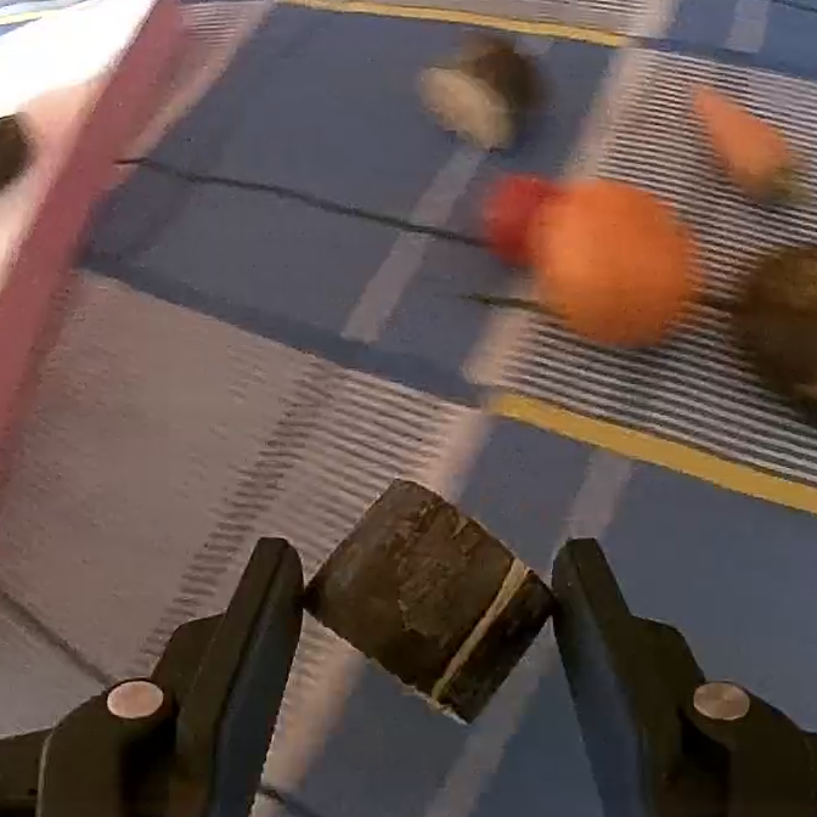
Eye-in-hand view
> From the viewpoint of someone looking back toward the camera, is the dark wrinkled fruit at pixel (816, 317) left of the cut stub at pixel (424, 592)?
yes
> For someone opposite the camera, to bring the cut stub closer to the dark wrinkled fruit at pixel (816, 317), should I say move it to your right or left?
left
> Viewed upside down, would the dark wrinkled fruit at pixel (816, 317) look lower in the photo than the cut stub?
yes
> To bring the camera into contact with one of the cut stub or the dark wrinkled fruit at pixel (816, 317), which needs less travel?
the cut stub
> Suppose the cut stub and the dark wrinkled fruit at pixel (816, 317) traded spots. Would the cut stub then be farther from the camera than the dark wrinkled fruit at pixel (816, 317)?
yes
